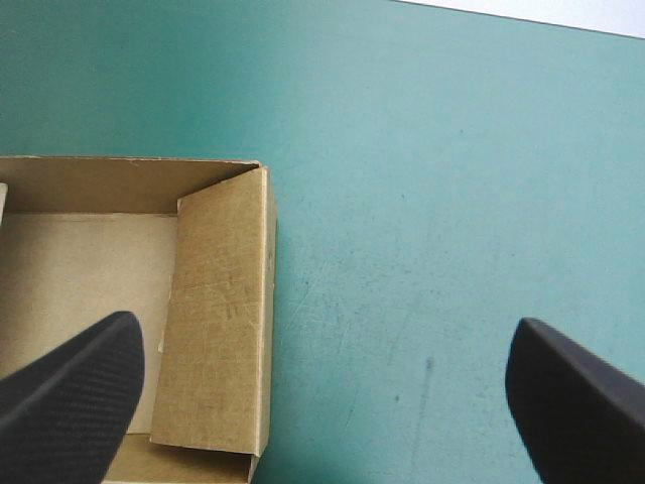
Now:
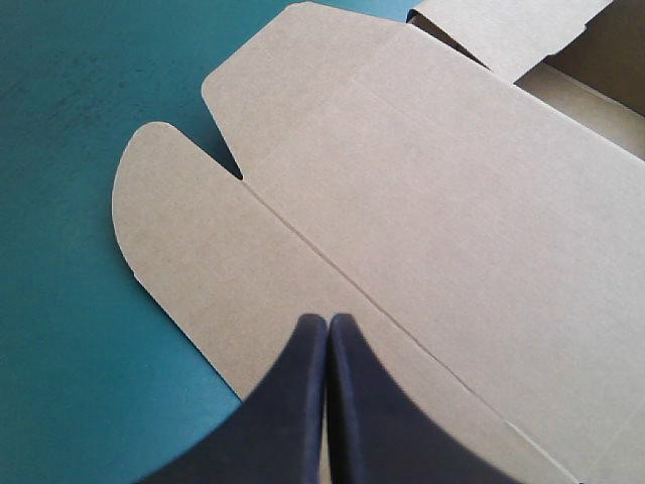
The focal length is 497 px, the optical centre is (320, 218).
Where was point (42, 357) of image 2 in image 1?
out of view
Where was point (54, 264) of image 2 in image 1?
out of view
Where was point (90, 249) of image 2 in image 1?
out of view
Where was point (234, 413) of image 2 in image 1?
on the gripper
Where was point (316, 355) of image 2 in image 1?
on the gripper
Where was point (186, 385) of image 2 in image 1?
out of view
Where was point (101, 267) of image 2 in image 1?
out of view
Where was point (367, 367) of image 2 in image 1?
on the gripper
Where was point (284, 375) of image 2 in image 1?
on the gripper
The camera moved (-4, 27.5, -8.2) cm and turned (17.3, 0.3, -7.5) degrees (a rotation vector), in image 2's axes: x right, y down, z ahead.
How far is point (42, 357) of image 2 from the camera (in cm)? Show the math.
Match in image 1: out of view, so can't triangulate
Depth ≈ 30.8 cm
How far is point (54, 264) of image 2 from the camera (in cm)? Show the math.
Match in image 1: out of view, so can't triangulate
Depth ≈ 34.6 cm
